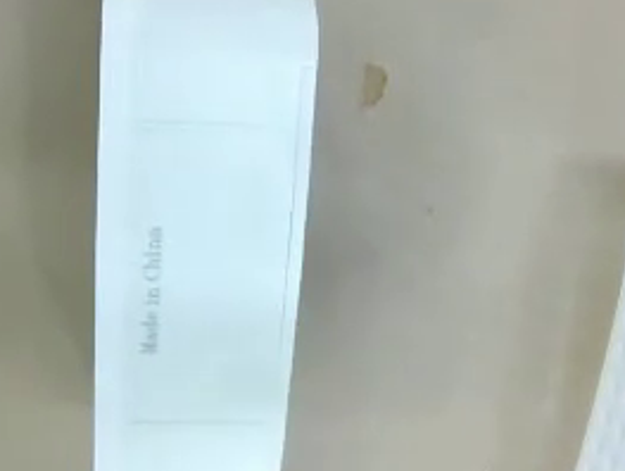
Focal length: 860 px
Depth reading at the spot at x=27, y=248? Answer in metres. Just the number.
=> 0.253
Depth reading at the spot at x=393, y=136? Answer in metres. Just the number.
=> 0.265
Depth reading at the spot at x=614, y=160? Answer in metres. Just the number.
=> 0.281
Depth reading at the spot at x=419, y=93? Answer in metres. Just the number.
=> 0.263
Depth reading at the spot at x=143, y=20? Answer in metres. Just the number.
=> 0.175
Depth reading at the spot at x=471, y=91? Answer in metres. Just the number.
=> 0.266
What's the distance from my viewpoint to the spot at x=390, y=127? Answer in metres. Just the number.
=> 0.264
